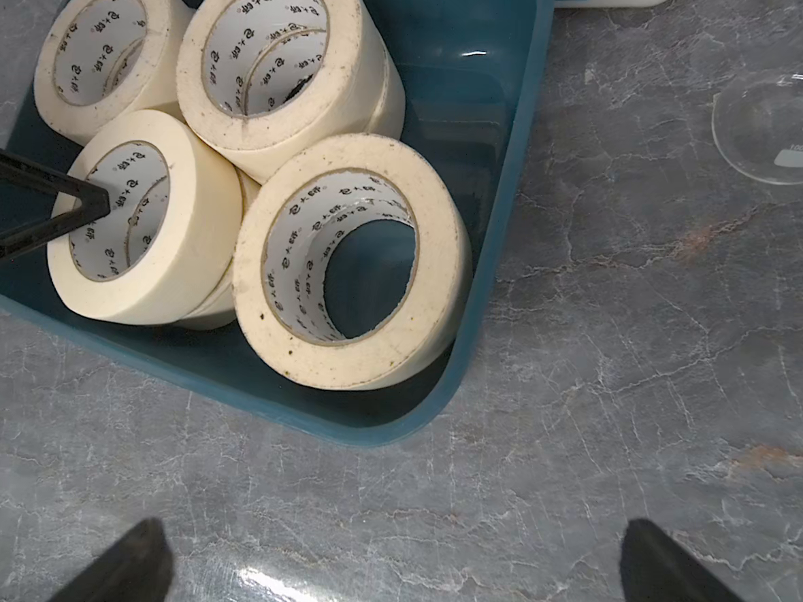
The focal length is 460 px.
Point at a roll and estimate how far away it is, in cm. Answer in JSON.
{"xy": [355, 179], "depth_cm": 22.8}
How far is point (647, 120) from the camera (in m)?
0.255
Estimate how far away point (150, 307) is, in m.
0.253
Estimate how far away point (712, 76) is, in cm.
24.9
